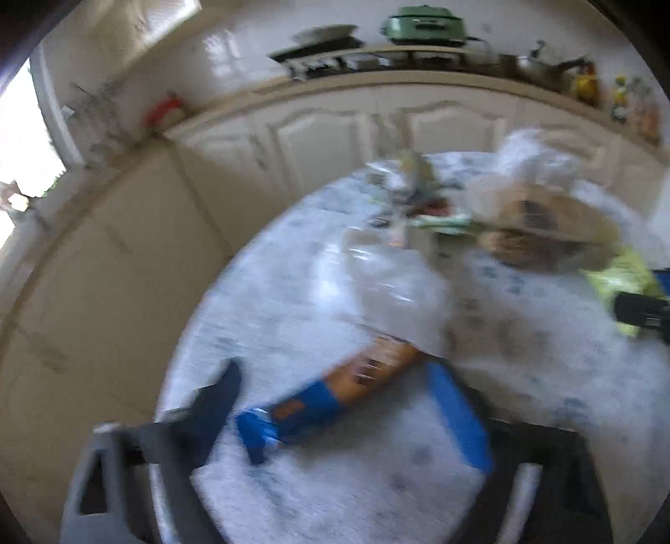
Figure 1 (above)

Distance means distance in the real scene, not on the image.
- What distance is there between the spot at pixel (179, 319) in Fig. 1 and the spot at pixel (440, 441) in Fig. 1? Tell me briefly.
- 112.2 cm or so.
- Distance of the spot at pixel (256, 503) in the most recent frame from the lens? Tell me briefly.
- Looks like 9.6 cm.
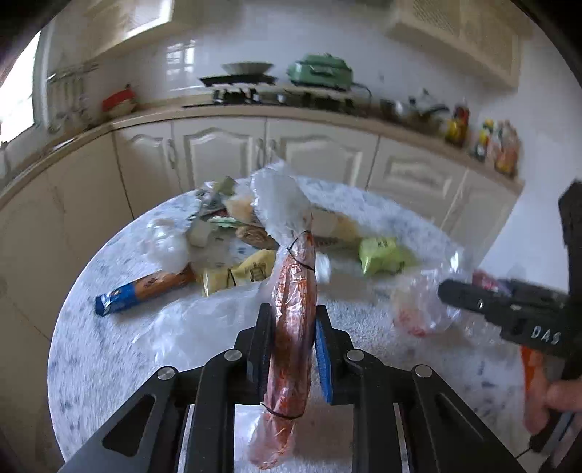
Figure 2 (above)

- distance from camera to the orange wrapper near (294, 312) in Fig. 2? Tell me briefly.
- 10.8 cm from the camera.
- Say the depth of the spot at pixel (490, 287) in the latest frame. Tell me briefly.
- I'd say 14.2 cm.
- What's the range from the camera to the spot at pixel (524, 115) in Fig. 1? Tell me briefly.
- Close to 46.7 cm.
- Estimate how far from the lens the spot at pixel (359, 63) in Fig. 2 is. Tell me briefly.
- Maybe 89.7 cm.
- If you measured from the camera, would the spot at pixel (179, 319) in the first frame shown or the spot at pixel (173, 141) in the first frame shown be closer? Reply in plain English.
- Going with the spot at pixel (173, 141) in the first frame shown.
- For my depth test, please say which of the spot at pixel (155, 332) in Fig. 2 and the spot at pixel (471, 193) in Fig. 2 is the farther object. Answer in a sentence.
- The spot at pixel (471, 193) in Fig. 2 is the more distant one.
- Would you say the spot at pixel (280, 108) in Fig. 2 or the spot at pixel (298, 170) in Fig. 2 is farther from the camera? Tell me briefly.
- That's the spot at pixel (298, 170) in Fig. 2.
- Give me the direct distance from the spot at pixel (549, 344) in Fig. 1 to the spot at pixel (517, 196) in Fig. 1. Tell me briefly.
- 9.0 cm or so.
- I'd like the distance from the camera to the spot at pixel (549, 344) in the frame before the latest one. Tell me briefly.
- 11.6 cm, roughly.
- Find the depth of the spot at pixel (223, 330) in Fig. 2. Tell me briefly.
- Somewhere near 18.9 cm.
